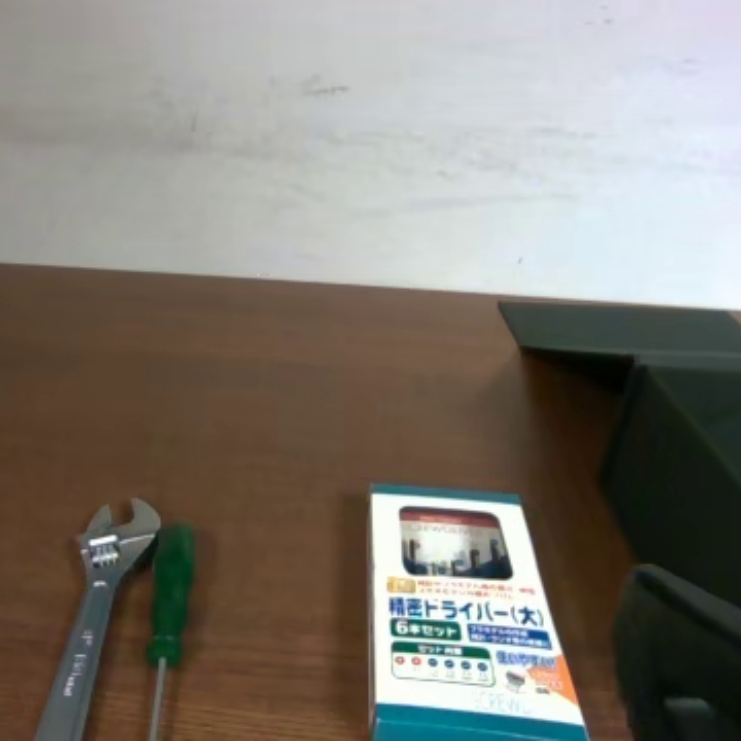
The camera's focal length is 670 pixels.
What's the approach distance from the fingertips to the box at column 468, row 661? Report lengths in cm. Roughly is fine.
11 cm.

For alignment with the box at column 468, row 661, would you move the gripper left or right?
Right.

